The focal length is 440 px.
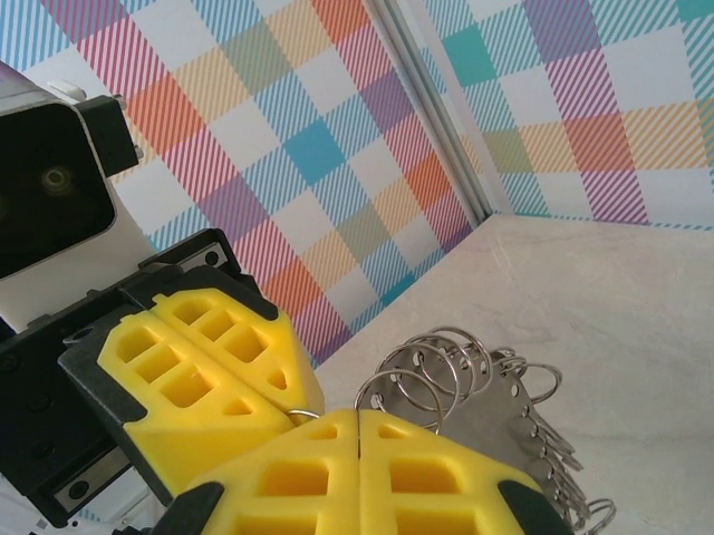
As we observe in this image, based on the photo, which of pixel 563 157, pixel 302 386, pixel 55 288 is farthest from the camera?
pixel 563 157

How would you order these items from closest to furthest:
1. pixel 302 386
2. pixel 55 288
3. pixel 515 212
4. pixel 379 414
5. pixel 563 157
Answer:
pixel 379 414
pixel 302 386
pixel 55 288
pixel 563 157
pixel 515 212

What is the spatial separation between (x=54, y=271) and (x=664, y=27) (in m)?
0.609

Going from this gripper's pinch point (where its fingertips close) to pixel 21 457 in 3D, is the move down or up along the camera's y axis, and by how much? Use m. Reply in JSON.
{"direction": "down", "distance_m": 0.021}

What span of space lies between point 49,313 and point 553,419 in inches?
18.18

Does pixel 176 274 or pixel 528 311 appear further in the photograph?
pixel 528 311

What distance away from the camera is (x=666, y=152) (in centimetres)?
55.4

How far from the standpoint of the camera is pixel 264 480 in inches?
2.69

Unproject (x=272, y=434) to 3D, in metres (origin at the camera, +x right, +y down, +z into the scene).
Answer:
(-0.018, 0.037, 0.099)

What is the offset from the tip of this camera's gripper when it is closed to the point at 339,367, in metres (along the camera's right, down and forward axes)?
(-0.022, 0.129, 0.640)

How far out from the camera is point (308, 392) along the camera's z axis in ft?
0.357

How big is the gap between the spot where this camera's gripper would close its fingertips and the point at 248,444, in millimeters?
26

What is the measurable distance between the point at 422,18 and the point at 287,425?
79.6 centimetres

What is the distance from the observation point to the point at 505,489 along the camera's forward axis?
61mm

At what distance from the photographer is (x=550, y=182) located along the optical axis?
74.3 cm

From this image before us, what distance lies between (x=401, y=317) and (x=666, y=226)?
16.24 inches

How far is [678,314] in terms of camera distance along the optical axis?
47.6 cm

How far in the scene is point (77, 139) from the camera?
121 millimetres

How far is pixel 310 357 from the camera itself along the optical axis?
0.830 metres

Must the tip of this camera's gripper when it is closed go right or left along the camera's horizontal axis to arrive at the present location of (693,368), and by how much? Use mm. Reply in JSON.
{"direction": "right", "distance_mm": 330}

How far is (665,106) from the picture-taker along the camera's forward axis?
1.711 ft

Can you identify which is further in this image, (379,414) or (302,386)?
(302,386)

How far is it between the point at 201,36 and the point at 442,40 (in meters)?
0.389

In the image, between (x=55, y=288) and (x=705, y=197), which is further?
(x=705, y=197)

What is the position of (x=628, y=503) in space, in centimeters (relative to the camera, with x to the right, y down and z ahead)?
(22.9, 19.4, 35.9)

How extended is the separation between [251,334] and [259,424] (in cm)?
3.0

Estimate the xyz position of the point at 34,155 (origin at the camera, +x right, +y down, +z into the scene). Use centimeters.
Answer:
(-8.4, -3.0, 11.4)
